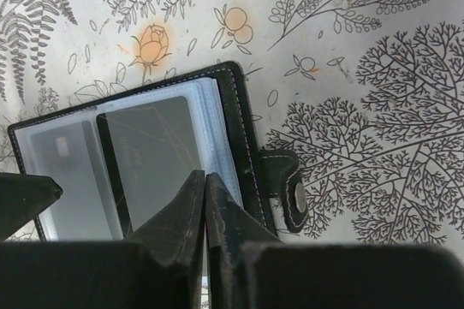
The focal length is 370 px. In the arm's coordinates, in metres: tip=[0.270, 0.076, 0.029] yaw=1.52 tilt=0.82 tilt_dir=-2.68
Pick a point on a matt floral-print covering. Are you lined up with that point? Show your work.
Matt floral-print covering: at (389, 25)
Where the gripper would land, going straight down: (232, 164)
Error right in the picture ≈ 0.061 m
Error up in the picture ≈ 0.059 m
Picture right, in the arm's axes = (cos(yaw), sin(yaw)) = (cos(1.52), sin(1.52)) = (0.051, 0.999)
Picture up, in the arm's axes = (-sin(yaw), cos(yaw)) = (-0.999, 0.051)
Move = error right · picture right + error up · picture up = 0.061 · (0.051, 0.999) + 0.059 · (-0.999, 0.051) = (-0.056, 0.064) m
Goal = tip + move = (0.270, 0.076) + (-0.056, 0.064) = (0.214, 0.140) m
Distance to move = √((-0.056)² + 0.064²) = 0.085 m
Lined up (within 0.02 m)? 0.085 ≥ 0.02, so no
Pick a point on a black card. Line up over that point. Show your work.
Black card: at (146, 130)
Where the gripper would land, going straight down: (232, 164)
Error right in the picture ≈ -0.038 m
Error up in the picture ≈ 0.015 m
Picture right, in the arm's axes = (cos(yaw), sin(yaw)) = (cos(1.52), sin(1.52)) = (0.051, 0.999)
Picture up, in the arm's axes = (-sin(yaw), cos(yaw)) = (-0.999, 0.051)
Move = error right · picture right + error up · picture up = -0.038 · (0.051, 0.999) + 0.015 · (-0.999, 0.051) = (-0.017, -0.037) m
Goal = tip + move = (0.270, 0.076) + (-0.017, -0.037) = (0.253, 0.039) m
Distance to move = √((-0.017)² + (-0.037)²) = 0.041 m
Lined up to begin with (within 0.02 m)? 0.041 ≥ 0.02, so no
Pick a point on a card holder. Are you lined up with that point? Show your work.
Card holder: at (76, 155)
Where the gripper would land, going straight down: (232, 164)
Error right in the picture ≈ -0.088 m
Error up in the picture ≈ -0.002 m
Picture right, in the arm's axes = (cos(yaw), sin(yaw)) = (cos(1.52), sin(1.52)) = (0.051, 0.999)
Picture up, in the arm's axes = (-sin(yaw), cos(yaw)) = (-0.999, 0.051)
Move = error right · picture right + error up · picture up = -0.088 · (0.051, 0.999) + (-0.002) · (-0.999, 0.051) = (-0.002, -0.088) m
Goal = tip + move = (0.270, 0.076) + (-0.002, -0.088) = (0.268, -0.012) m
Distance to move = √((-0.002)² + (-0.088)²) = 0.088 m
Lined up (within 0.02 m)? 0.088 ≥ 0.02, so no
